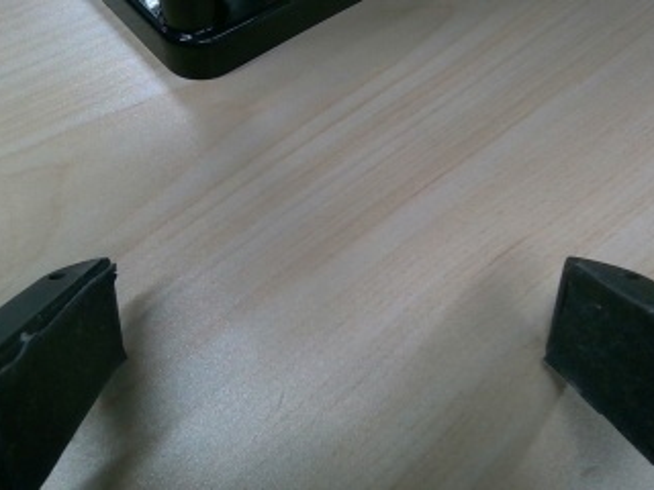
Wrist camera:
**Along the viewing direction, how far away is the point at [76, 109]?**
Roughly 12.3 centimetres.

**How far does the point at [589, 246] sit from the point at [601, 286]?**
Roughly 4.4 centimetres.

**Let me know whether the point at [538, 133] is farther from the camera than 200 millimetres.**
Nope.

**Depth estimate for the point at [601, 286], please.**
Roughly 7.7 centimetres.

